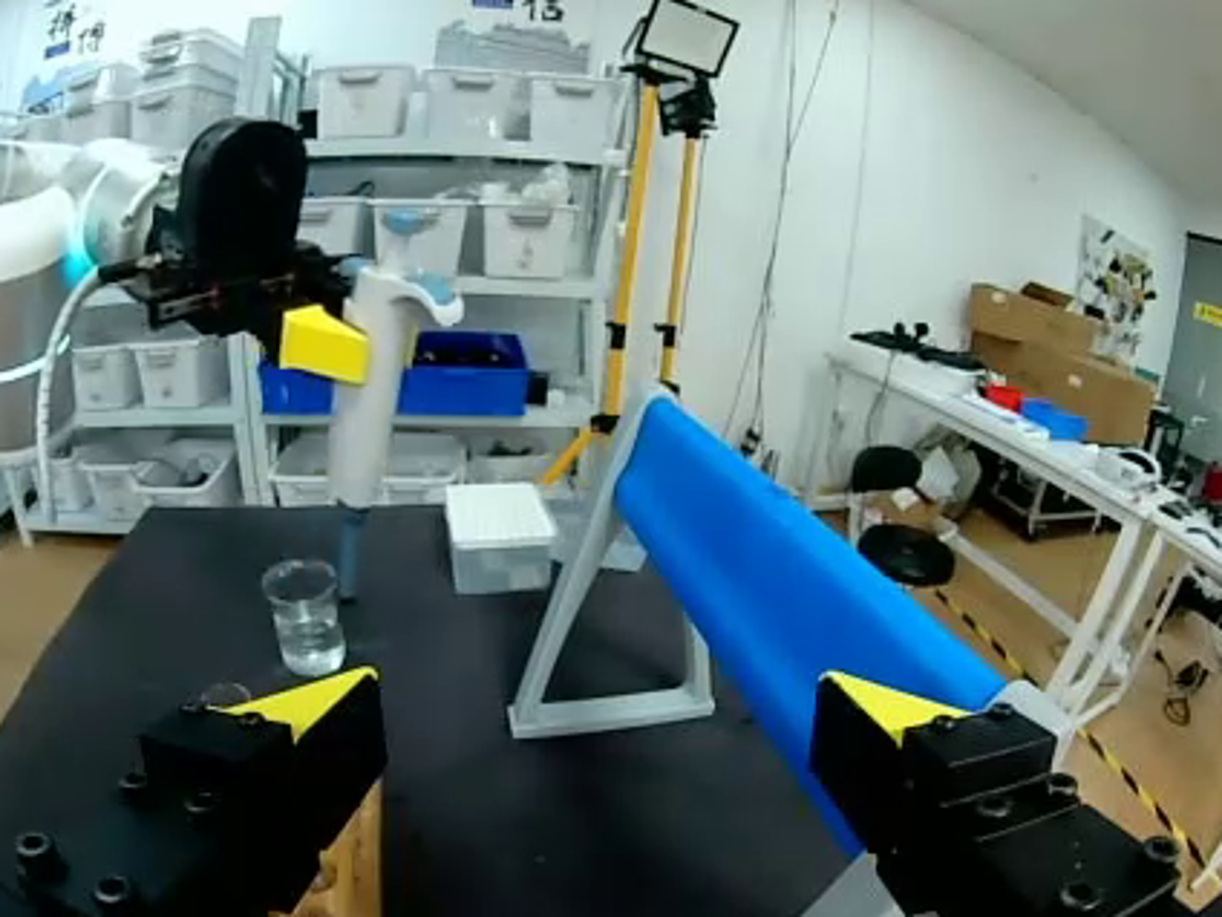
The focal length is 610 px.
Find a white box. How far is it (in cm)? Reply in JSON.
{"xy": [500, 532], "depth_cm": 60.1}
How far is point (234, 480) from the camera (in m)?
1.849
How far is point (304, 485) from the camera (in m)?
1.798
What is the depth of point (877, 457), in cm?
171.7
